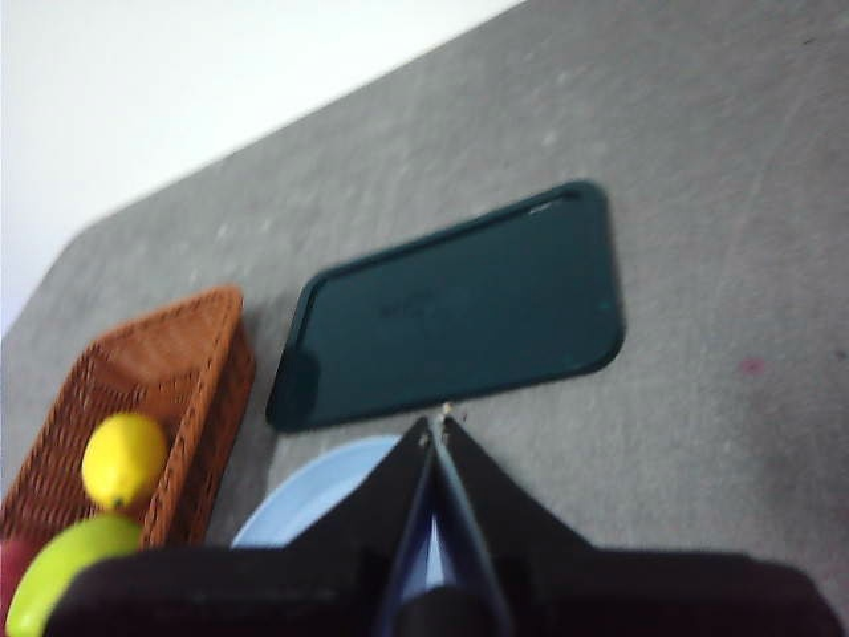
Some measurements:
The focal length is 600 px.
**To slide the green apple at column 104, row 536 toward the centre of the photo, which side of it should I push, right or left?
Options: right | left**
left

**Hit the lemon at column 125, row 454 from its right side, as seen in the image: would it move toward the picture's middle?
Options: no | yes**
no

